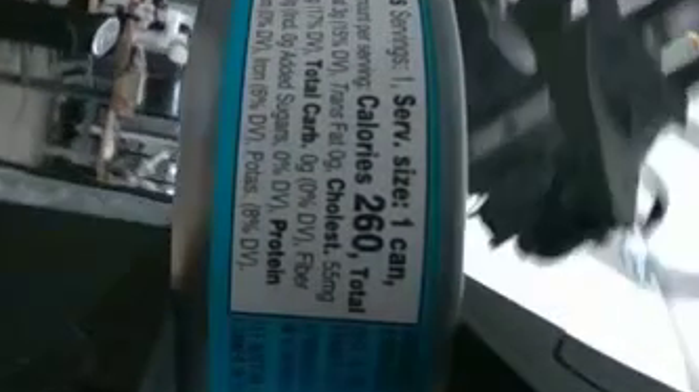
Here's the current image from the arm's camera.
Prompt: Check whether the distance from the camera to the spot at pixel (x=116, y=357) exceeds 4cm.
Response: yes

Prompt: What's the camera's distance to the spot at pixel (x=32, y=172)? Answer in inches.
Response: 56.2in

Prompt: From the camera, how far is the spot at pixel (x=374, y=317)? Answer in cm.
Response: 8.1cm

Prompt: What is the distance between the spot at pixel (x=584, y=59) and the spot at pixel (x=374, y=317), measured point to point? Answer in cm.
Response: 19.7cm

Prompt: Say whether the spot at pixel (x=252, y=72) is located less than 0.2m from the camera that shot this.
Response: yes

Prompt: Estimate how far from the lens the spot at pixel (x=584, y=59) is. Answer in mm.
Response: 251mm

